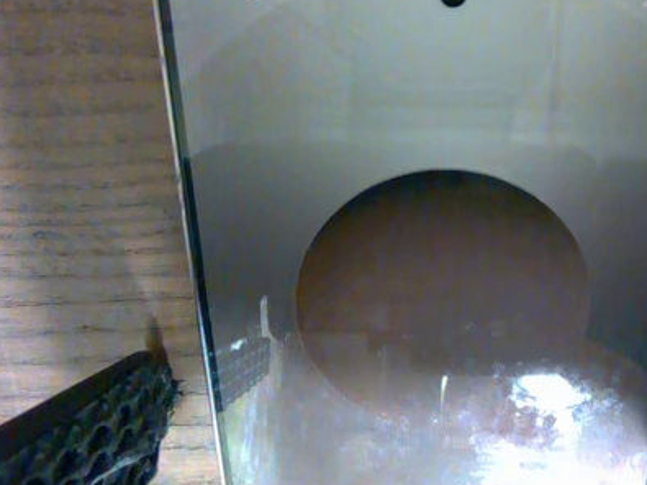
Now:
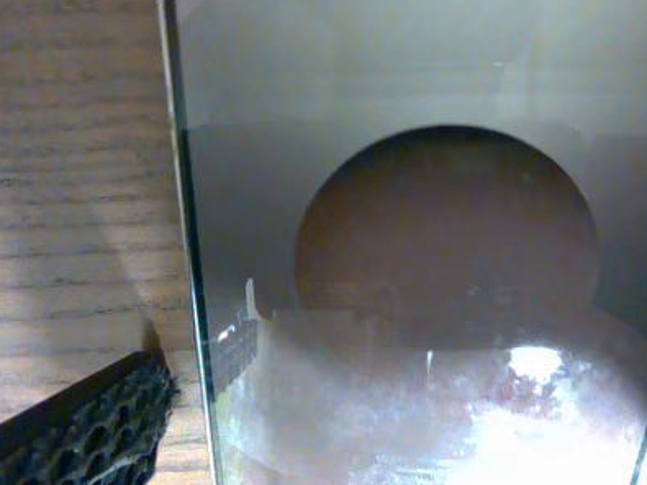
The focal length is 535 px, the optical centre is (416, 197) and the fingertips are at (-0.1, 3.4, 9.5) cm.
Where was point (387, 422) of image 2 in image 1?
[393, 457]
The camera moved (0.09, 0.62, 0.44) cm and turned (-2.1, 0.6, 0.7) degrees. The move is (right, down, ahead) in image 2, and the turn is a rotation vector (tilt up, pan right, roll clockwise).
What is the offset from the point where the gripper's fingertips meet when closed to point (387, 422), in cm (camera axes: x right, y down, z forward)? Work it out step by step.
Match in image 1: (393, 457)
Lens distortion: too large to triangulate
Estimated depth ≈ 9.9 cm
Right of the camera = (x − centre x) × depth ÷ focal length = (387 − 416) × 9.9 ÷ 535 = -0.5 cm
Down from the camera = (y − centre y) × depth ÷ focal length = (422 − 197) × 9.9 ÷ 535 = 4.2 cm
From the fingertips = (right, down, depth) − fingertips = (-0.5, 4.2, 9.9) − (-0.1, 3.4, 9.5) = (-0.4, 0.8, 0.4) cm
Between the fingers? yes
